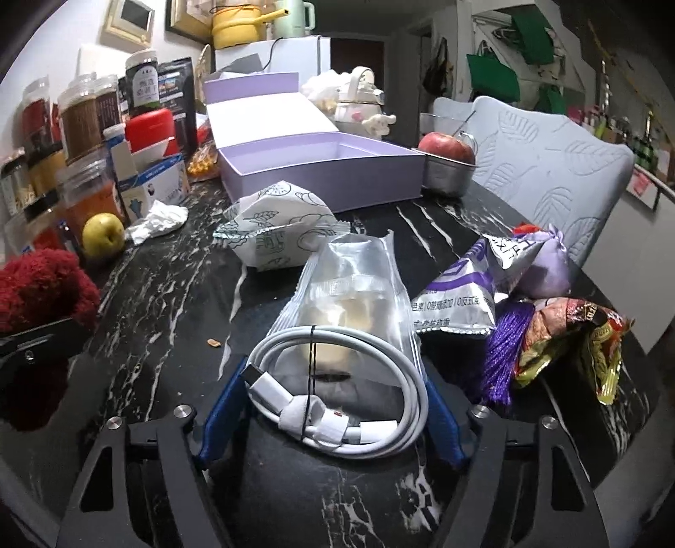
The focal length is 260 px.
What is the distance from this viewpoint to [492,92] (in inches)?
47.44

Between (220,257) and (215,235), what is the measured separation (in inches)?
2.31

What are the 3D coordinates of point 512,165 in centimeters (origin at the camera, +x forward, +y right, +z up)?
(41.3, 38.7, 26.3)

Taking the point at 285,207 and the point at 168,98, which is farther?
the point at 168,98

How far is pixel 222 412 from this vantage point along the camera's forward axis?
0.254ft

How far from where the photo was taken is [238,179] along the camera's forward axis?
0.679 feet

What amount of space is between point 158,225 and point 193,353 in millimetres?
188

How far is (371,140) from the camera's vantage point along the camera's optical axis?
0.35m

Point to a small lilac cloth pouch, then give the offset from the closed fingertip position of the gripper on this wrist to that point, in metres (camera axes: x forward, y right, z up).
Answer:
(544, 269), offset (0.008, 0.147, 0.049)

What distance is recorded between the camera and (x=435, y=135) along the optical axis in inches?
10.89

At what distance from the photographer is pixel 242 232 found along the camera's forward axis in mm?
158

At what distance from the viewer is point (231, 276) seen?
185 millimetres

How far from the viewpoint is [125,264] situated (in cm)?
20.4

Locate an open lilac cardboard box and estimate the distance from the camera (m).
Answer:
(320, 168), 0.228 m

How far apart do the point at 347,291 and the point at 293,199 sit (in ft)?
0.26

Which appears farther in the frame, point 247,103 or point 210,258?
point 247,103

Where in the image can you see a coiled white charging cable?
(337,392)

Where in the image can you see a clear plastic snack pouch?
(354, 286)

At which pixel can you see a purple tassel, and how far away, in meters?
(502, 358), 0.107 meters

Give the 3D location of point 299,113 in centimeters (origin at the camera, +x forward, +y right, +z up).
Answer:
(43.0, -6.4, 34.6)

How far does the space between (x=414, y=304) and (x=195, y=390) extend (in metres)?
0.12

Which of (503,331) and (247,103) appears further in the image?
(247,103)
